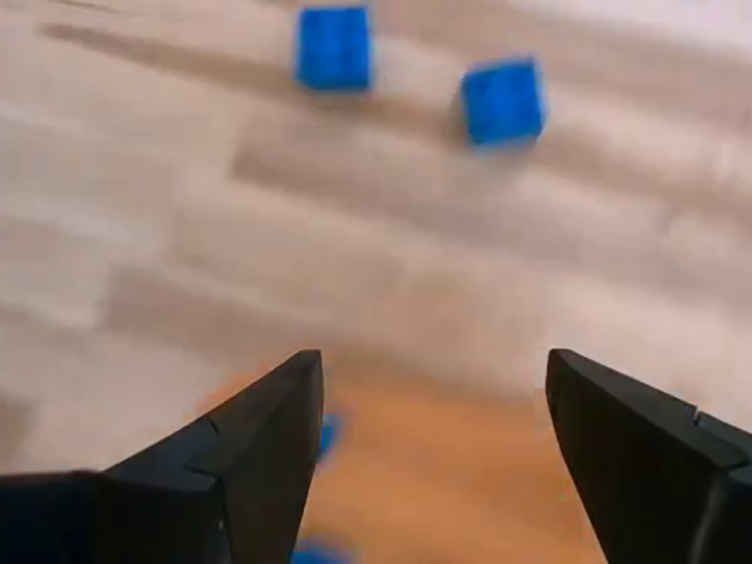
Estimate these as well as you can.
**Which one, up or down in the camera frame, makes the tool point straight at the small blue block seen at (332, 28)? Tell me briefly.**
Shift up.

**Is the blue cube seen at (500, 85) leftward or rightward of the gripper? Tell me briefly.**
Easy: right.

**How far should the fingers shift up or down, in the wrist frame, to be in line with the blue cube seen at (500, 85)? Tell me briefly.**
It's 6 cm up.

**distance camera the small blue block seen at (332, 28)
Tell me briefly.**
Depth: 23 cm.

